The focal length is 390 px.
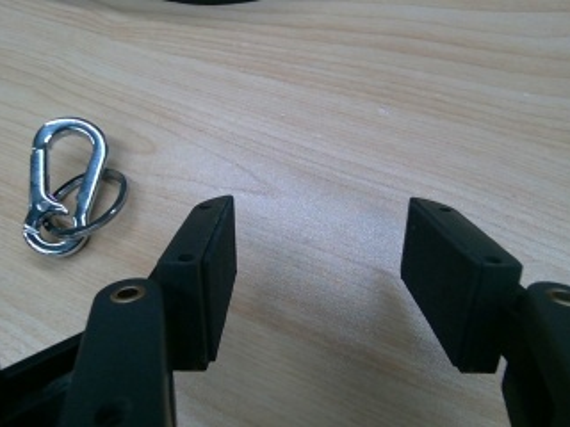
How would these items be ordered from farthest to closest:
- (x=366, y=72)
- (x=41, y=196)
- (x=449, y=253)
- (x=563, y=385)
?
1. (x=366, y=72)
2. (x=41, y=196)
3. (x=449, y=253)
4. (x=563, y=385)

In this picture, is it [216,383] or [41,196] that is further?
[41,196]

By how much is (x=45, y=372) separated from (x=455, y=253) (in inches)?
2.95

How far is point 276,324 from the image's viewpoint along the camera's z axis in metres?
0.111

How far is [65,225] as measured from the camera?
130mm

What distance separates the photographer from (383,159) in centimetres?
13.5

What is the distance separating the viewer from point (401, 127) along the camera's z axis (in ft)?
0.463

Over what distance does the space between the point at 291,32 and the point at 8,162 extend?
0.125 metres

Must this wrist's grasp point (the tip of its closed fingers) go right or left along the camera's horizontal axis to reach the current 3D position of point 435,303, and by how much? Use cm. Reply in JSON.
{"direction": "right", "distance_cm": 2.3}

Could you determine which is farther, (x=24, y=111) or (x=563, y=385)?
(x=24, y=111)

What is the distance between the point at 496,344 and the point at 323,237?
6.0 cm

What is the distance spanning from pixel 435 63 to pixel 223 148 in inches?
3.62

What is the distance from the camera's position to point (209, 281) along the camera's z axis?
0.071 meters

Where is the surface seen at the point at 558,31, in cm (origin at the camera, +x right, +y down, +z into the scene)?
(11.4, -7.6, 15.9)

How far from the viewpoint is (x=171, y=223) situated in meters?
0.129

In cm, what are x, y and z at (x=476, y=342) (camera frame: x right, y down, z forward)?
(3.7, 2.5, 7.4)

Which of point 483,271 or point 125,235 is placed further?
point 125,235

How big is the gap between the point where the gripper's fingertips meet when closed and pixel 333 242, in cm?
1.1

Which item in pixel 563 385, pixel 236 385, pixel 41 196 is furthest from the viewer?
pixel 41 196

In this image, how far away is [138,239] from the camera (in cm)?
12.7

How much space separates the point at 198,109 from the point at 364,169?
69 millimetres

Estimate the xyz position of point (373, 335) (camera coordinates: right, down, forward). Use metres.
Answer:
(0.025, 0.034, 0.108)

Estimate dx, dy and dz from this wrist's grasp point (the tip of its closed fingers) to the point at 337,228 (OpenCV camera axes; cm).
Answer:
(0.7, -0.2, 1.2)

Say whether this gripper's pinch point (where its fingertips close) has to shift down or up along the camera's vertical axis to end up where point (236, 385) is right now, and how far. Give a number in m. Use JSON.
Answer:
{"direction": "down", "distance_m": 0.040}

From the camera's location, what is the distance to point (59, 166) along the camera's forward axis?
143 millimetres

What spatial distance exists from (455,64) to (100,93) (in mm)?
144

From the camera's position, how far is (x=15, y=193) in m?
0.139
